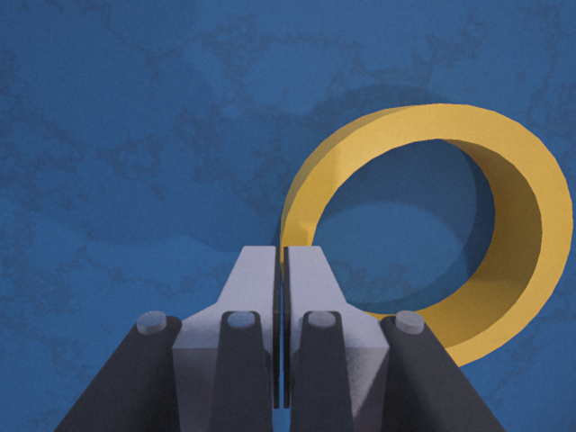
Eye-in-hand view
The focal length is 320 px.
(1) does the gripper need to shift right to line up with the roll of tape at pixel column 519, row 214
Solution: Yes.
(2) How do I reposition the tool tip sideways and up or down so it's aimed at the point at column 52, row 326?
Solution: Correction is 9.8 centimeters to the left and 3.6 centimeters down.
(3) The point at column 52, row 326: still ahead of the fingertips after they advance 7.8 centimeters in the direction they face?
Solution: No.
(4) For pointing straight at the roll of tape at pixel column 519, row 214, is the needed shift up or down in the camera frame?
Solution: That's a move up.
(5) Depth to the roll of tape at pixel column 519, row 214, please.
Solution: About 11.4 centimeters.
